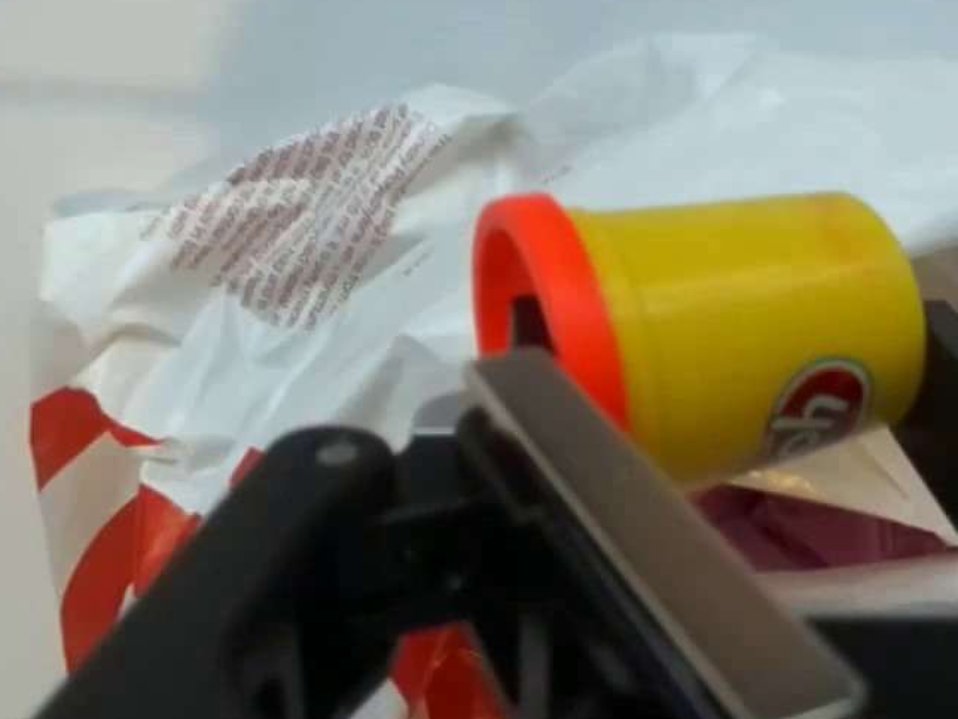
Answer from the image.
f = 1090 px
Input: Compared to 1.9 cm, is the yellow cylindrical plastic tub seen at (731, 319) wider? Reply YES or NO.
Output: YES
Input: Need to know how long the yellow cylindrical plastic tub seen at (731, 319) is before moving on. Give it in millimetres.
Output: About 71 mm.
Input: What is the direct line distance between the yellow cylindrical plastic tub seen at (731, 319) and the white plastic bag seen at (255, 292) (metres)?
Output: 0.201 m
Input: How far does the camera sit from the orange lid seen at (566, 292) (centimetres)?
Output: The depth is 14.4 cm.
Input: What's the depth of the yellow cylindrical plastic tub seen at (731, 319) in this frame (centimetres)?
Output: 14.5 cm.
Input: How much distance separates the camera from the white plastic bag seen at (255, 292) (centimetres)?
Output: I'd estimate 31.4 cm.
